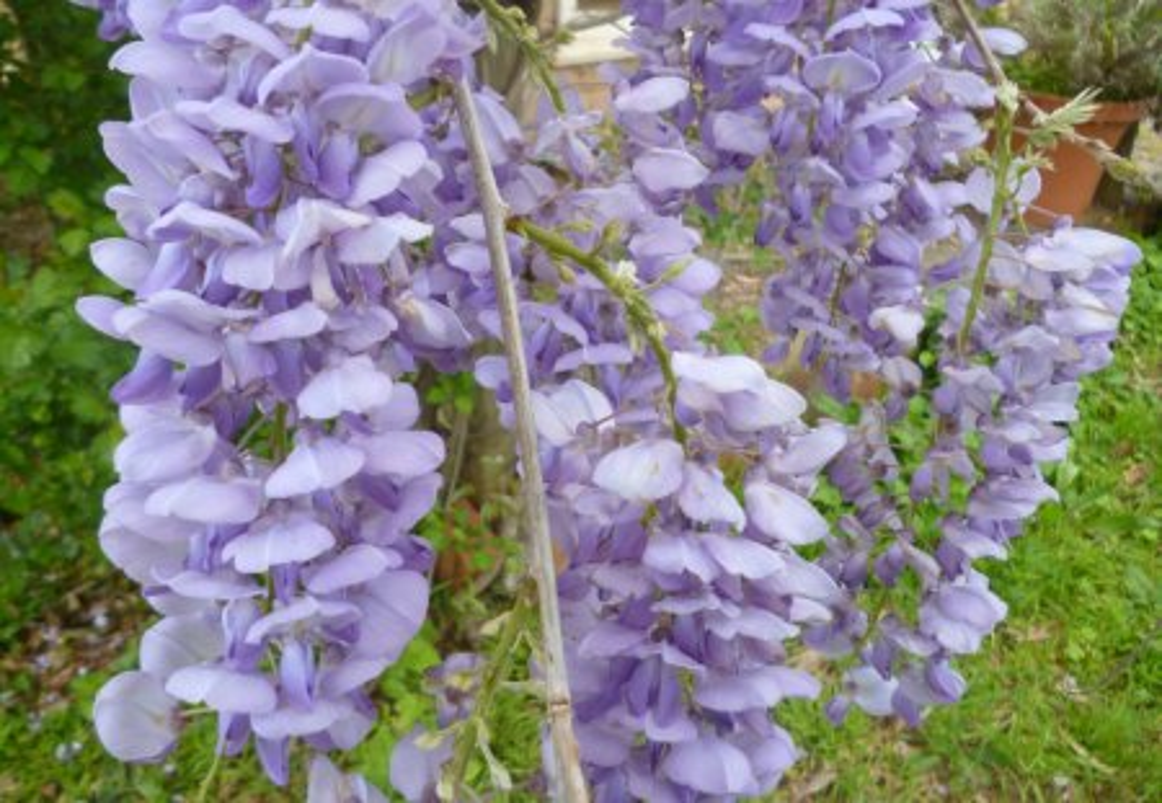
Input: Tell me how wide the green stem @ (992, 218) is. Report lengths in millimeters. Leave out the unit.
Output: 3
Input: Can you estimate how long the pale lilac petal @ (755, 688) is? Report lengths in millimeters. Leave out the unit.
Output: 24
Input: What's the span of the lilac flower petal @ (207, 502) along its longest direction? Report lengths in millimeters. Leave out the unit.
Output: 20
